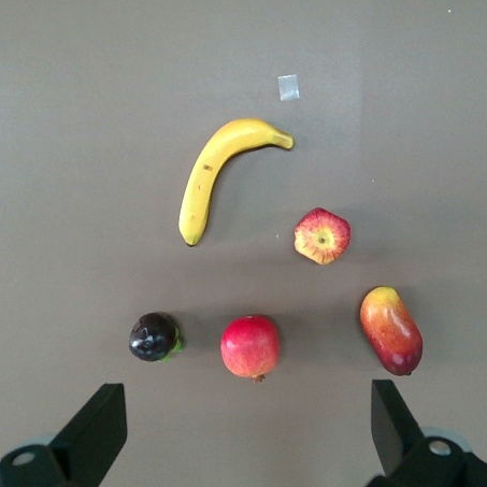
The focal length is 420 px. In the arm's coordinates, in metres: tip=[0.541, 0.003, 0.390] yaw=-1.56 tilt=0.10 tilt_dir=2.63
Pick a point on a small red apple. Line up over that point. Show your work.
Small red apple: at (323, 233)
Going straight down, the gripper lands at: (284, 228)
Offset right in the image ≈ 0.047 m
Offset up in the image ≈ 0.004 m
Image right, in the arm's axes = (cos(yaw), sin(yaw)) = (cos(-1.56), sin(-1.56)) = (0.011, -1.000)
Image up, in the arm's axes = (-sin(yaw), cos(yaw)) = (1.000, 0.011)
Move = offset right × image right + offset up × image up = 0.047 × (0.011, -1.000) + 0.004 × (1.000, 0.011) = (0.005, -0.047) m
Target = tip + move = (0.541, 0.003) + (0.005, -0.047) = (0.546, -0.044) m
Length of the move = √(0.005² + (-0.047)²) = 0.047 m
Lined up already (within 0.02 m)? 0.047 ≥ 0.02, so no
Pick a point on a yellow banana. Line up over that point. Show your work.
Yellow banana: at (242, 134)
Going straight down, the gripper lands at: (284, 228)
Offset right in the image ≈ -0.047 m
Offset up in the image ≈ 0.122 m
Image right, in the arm's axes = (cos(yaw), sin(yaw)) = (cos(-1.56), sin(-1.56)) = (0.011, -1.000)
Image up, in the arm's axes = (-sin(yaw), cos(yaw)) = (1.000, 0.011)
Move = offset right × image right + offset up × image up = -0.047 × (0.011, -1.000) + 0.122 × (1.000, 0.011) = (0.121, 0.048) m
Target = tip + move = (0.541, 0.003) + (0.121, 0.048) = (0.662, 0.051) m
Length of the move = √(0.121² + 0.048²) = 0.130 m
Lined up already (within 0.02 m)? 0.130 ≥ 0.02, so no
